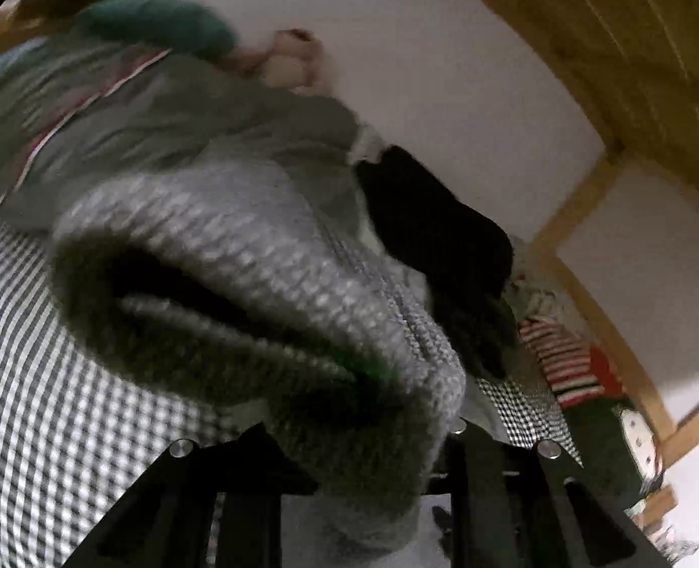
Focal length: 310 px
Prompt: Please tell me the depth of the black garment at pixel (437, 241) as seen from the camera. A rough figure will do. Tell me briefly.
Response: The camera is separated from the black garment at pixel (437, 241) by 50cm.

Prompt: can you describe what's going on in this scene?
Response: a dark gripper is at the bottom of the view, with a grey knitted-looking fabric item right in front of it. behind that is a black and white checkered surface, probably a bed, with grey and black fabric piled on it. there's a pale wall and wood trim in the background.

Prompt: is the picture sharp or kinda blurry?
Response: a bit blurry and grainy

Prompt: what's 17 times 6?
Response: 17 times 6 is 102.

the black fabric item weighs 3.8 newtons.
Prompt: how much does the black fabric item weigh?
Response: 3.8 newtons

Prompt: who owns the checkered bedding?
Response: i can't tell who owns it from a photo.

